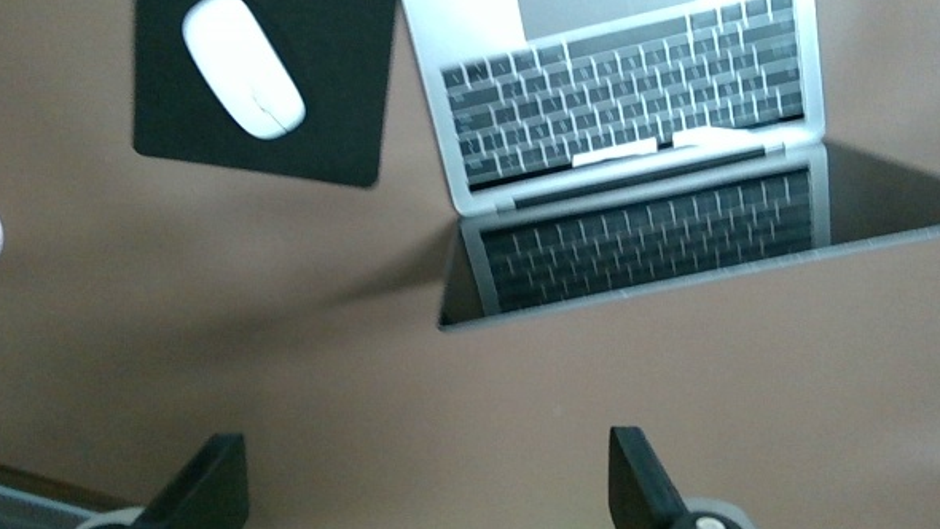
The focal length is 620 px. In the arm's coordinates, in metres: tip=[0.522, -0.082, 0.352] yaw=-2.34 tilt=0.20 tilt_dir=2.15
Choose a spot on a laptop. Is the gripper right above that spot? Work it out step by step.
Laptop: pixel (612, 43)
Spot straight below the gripper: (475, 168)
Error right in the image ≈ 0.107 m
Error up in the image ≈ 0.097 m
Image right, in the arm's axes = (cos(yaw), sin(yaw)) = (cos(-2.34), sin(-2.34)) = (-0.696, -0.718)
Image up, in the arm's axes = (-sin(yaw), cos(yaw)) = (0.718, -0.696)
Move = error right * image right + error up * image up = 0.107 * (-0.696, -0.718) + 0.097 * (0.718, -0.696) = (-0.005, -0.144) m
Target = tip + move = (0.522, -0.082) + (-0.005, -0.144) = (0.517, -0.226) m
Length of the move = sqrt((-0.005)^2 + (-0.144)^2) = 0.144 m
Lined up (within 0.02 m)? 0.144 >= 0.02, so no
